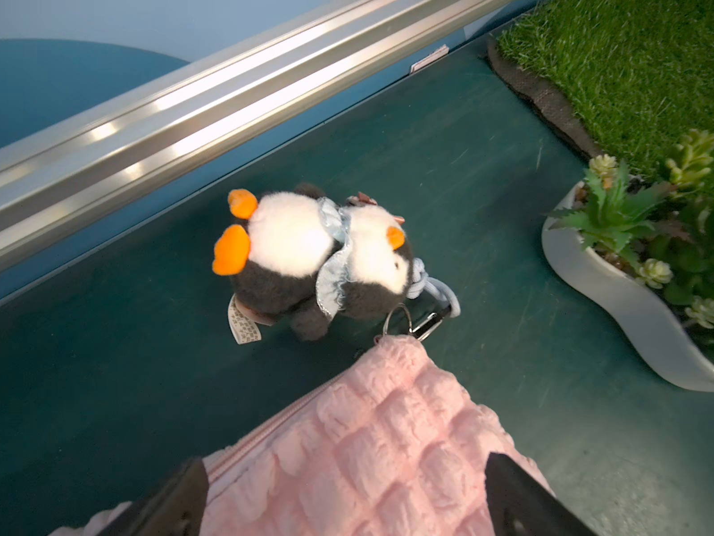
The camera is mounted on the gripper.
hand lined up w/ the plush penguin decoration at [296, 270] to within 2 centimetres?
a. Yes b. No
b.
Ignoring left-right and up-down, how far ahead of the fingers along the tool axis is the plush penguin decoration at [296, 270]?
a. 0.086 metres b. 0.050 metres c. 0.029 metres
a.
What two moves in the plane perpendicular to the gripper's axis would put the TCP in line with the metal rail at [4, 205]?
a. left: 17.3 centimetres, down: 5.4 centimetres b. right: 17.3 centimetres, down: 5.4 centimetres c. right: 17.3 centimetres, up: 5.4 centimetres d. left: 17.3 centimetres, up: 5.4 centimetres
d.
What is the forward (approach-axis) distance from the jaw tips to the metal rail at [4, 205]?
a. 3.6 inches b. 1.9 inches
a.
